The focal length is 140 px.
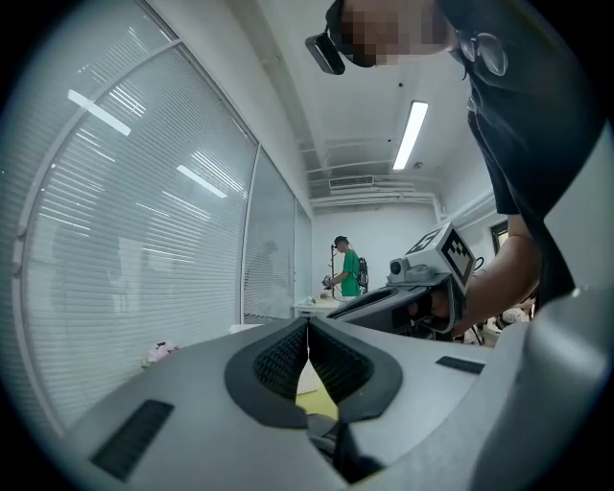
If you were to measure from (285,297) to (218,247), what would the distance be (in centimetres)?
103.5

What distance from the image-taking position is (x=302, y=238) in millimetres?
2338

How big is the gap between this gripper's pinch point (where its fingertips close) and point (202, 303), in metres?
0.787

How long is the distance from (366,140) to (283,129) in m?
1.389

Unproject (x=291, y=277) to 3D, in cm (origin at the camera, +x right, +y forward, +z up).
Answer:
(-19.9, 177.4, -40.0)

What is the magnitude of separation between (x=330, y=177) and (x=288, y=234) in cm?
193.4

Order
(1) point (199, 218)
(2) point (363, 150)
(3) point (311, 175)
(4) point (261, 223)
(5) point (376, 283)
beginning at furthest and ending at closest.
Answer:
(3) point (311, 175)
(5) point (376, 283)
(2) point (363, 150)
(4) point (261, 223)
(1) point (199, 218)

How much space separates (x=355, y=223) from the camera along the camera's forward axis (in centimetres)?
300.1

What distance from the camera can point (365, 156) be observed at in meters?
2.379

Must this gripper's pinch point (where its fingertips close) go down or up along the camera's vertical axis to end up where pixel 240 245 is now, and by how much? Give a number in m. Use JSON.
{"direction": "up", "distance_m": 0.052}

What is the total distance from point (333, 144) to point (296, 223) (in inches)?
61.31

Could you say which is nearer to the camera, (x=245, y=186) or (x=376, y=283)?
(x=245, y=186)

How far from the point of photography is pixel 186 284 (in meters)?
0.550

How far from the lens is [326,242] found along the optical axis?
3009 millimetres

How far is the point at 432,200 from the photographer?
2354 mm

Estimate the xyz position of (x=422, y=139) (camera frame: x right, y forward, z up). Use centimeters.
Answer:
(192.3, 169.2, 177.4)

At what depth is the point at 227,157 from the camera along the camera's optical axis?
31.63 inches

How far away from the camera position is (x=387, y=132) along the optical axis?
70.92 inches

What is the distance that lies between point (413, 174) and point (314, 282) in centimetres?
315.5

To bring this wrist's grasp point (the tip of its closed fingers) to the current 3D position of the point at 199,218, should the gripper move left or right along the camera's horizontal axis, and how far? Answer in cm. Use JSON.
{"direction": "left", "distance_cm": 56.1}

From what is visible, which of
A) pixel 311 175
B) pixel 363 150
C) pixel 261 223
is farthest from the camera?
pixel 311 175

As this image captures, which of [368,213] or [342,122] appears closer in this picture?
[342,122]

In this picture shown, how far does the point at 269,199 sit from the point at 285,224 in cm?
42.2

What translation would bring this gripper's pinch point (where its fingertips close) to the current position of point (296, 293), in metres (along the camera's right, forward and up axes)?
(-0.147, 1.815, -0.611)

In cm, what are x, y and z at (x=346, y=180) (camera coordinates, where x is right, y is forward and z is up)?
(74.3, 251.8, 121.8)

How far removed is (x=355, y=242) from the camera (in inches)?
114.34

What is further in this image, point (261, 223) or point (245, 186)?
point (261, 223)
